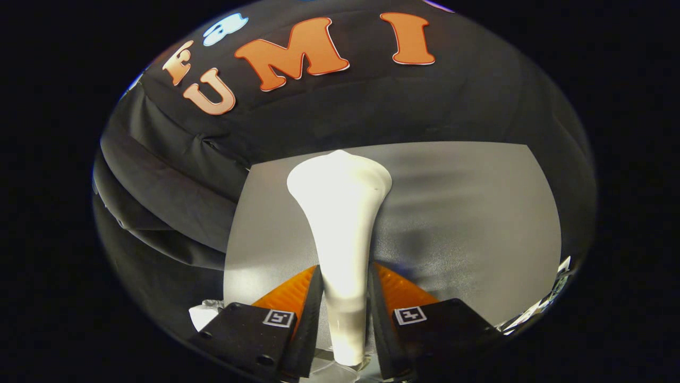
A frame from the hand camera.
Compare the depth of point (287,86) and point (383,242). Which is farther?
Answer: point (287,86)
What's the camera's distance to point (404,267)?
Answer: 15 cm
Need the closer of point (349,130) and point (389,96) to the camera.
Answer: point (389,96)
Need the farther of point (366,106) and point (356,143) from the camera.
Answer: point (356,143)
Measure the straight-line distance from point (389,96) to point (349,130).
Answer: 32 cm
